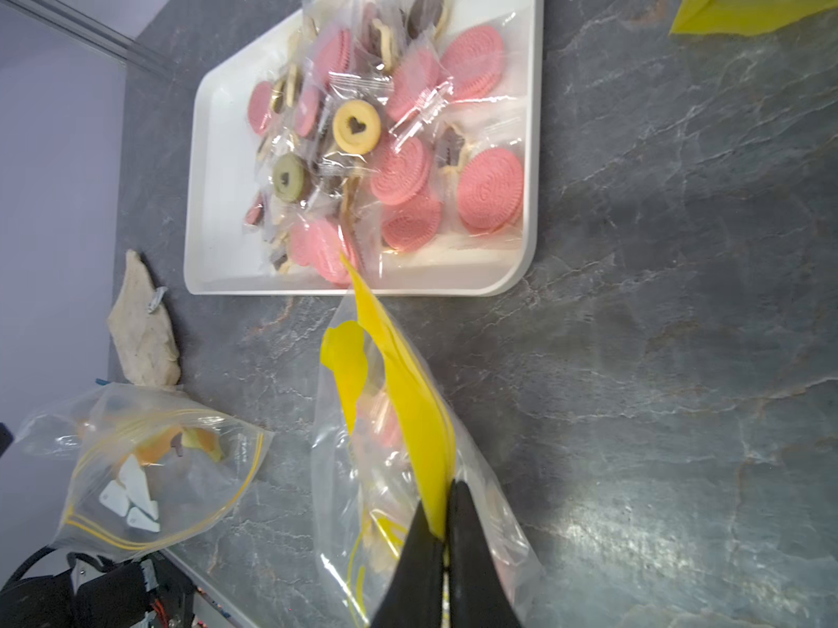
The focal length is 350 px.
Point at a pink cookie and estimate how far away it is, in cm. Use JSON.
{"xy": [488, 192], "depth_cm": 20.0}
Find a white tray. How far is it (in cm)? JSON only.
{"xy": [227, 265], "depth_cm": 38.1}
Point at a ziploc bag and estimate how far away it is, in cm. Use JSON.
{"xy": [171, 459], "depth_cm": 35.8}
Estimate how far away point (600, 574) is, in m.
0.18
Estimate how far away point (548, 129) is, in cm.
20.2
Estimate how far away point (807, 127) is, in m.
0.14
